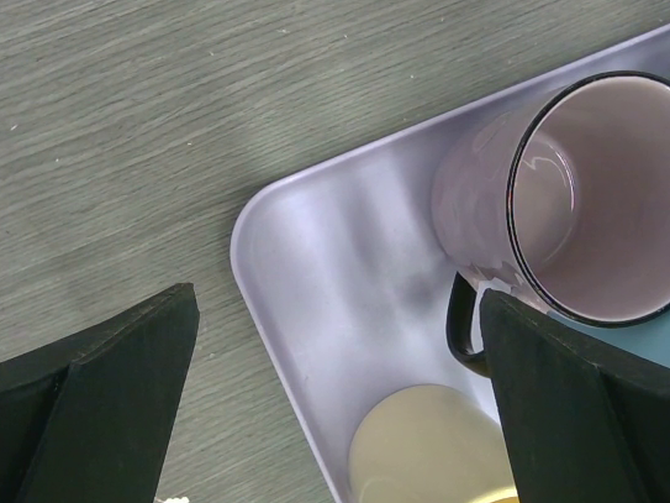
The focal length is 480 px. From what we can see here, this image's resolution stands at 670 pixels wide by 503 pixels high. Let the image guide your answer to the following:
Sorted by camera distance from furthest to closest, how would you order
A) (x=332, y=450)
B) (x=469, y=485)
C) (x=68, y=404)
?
(x=332, y=450), (x=469, y=485), (x=68, y=404)

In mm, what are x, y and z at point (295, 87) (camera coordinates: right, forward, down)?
(-19, 229, -78)

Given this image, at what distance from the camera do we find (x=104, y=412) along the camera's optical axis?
9.2 centimetres

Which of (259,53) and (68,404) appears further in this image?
(259,53)

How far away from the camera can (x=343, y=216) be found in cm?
23.6

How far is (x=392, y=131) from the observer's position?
23.9 centimetres

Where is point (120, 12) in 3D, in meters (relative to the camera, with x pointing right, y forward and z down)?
(-0.096, 0.214, -0.107)

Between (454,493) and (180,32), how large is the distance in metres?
0.22

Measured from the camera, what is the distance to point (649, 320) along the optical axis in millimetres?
169

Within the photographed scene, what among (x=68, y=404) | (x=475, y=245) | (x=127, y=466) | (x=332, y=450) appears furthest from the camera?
(x=332, y=450)

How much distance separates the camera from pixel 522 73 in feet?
0.81

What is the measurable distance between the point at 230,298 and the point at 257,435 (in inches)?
2.77

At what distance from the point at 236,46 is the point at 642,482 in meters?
0.22

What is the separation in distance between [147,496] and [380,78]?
0.20 meters

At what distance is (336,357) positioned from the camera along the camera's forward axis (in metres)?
0.24

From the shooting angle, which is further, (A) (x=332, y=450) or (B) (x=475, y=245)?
(A) (x=332, y=450)

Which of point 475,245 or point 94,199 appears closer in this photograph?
point 475,245

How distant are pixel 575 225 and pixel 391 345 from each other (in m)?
0.11

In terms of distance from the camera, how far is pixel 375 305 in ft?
0.80

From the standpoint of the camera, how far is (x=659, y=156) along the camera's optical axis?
185mm

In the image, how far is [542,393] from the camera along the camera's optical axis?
4.02 inches

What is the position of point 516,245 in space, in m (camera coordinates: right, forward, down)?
(0.059, 0.156, -0.002)

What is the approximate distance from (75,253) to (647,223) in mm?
249
